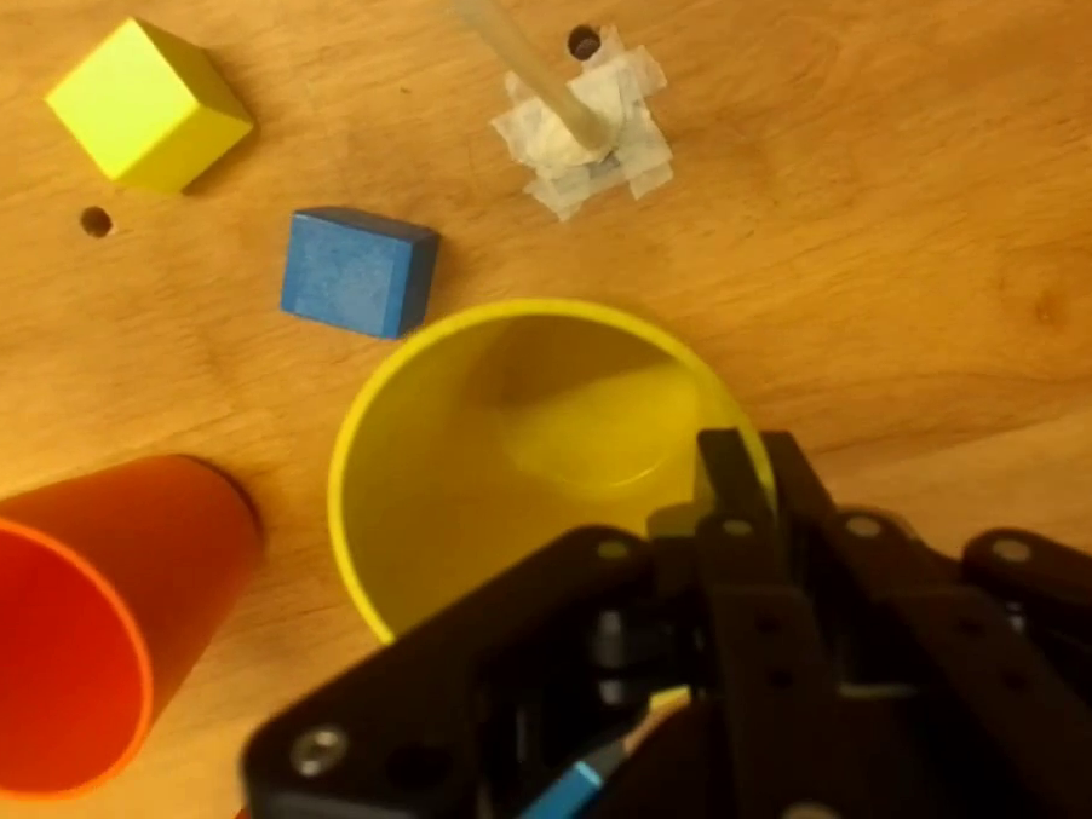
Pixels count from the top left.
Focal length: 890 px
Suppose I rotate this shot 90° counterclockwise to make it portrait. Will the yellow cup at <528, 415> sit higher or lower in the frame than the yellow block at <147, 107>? Higher.
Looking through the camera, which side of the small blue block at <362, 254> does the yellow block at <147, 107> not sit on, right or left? Right.
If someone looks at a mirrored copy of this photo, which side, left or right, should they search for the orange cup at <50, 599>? Right.
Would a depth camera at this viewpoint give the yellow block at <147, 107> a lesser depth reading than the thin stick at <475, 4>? No.
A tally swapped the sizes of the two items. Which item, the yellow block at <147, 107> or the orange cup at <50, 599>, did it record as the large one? The yellow block.
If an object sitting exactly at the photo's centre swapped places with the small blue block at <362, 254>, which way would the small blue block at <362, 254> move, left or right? Right.
